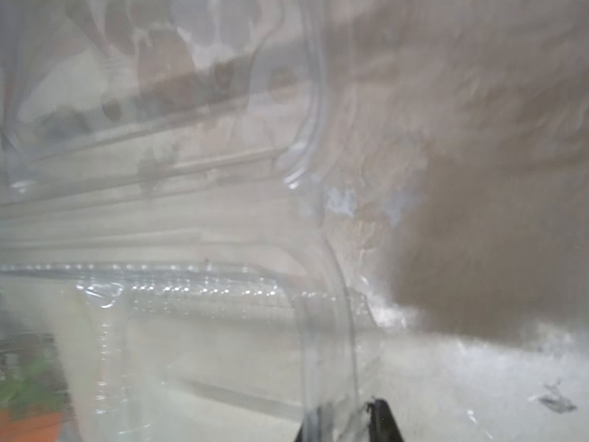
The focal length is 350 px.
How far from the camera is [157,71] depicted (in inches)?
5.55

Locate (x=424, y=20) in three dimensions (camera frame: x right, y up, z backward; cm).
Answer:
(3.3, 4.7, -8.5)

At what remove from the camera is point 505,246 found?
0.285ft

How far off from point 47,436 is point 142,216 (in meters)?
0.202

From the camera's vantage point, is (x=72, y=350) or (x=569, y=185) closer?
(x=569, y=185)

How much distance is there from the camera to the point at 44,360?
271 millimetres

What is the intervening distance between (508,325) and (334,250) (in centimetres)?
5.8

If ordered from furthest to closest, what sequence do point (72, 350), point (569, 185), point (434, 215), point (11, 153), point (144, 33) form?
point (72, 350)
point (11, 153)
point (144, 33)
point (434, 215)
point (569, 185)

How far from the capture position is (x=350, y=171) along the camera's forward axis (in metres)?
0.107

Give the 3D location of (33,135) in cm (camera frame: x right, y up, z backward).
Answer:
(-12.7, 3.9, -19.6)

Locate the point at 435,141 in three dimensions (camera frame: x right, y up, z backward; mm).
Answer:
(39, 20, -91)

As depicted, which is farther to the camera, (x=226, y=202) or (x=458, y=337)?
(x=226, y=202)

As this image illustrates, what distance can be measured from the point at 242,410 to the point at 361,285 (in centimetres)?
9.4

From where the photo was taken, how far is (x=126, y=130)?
0.160 metres

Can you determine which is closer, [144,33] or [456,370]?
[456,370]

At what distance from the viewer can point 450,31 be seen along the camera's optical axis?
0.082 metres

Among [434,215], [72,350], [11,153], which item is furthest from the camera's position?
[72,350]

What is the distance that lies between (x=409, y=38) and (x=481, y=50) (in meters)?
0.018

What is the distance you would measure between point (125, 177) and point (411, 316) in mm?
135

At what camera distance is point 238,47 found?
0.118 m

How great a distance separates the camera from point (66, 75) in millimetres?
168

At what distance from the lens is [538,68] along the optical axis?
0.242 ft

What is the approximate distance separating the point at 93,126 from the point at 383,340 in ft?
0.497
